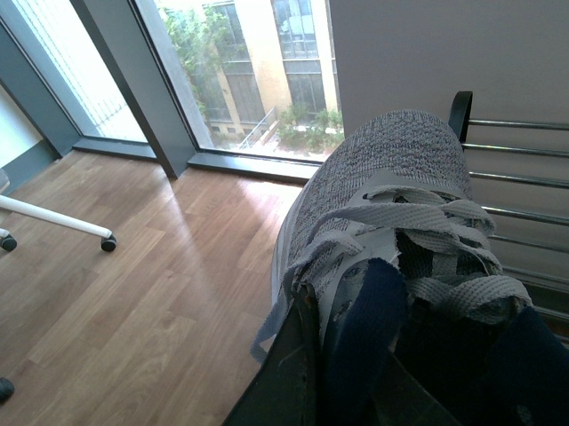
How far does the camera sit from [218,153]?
1.46m

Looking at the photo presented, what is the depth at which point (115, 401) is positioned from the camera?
80.3 centimetres

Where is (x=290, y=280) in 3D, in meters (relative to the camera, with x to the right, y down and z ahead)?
(0.002, 0.017, 0.098)

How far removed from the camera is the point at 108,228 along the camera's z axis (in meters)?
1.30

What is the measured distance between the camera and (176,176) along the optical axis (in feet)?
4.80

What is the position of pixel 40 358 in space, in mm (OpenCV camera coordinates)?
(-648, 376, 935)

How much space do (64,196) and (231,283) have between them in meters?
1.00

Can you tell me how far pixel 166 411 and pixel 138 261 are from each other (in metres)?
0.52

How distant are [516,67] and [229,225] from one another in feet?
3.06

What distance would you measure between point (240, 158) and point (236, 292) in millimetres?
638

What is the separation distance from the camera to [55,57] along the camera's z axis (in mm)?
1599

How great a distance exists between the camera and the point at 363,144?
154 millimetres

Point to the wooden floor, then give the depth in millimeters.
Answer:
[134, 294], 1037 millimeters

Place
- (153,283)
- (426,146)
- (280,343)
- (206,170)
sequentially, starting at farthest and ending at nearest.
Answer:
(206,170) > (153,283) > (426,146) > (280,343)

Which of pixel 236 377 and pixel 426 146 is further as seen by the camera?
pixel 236 377

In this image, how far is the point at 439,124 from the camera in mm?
166

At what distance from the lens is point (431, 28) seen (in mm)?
436

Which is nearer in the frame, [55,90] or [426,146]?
[426,146]
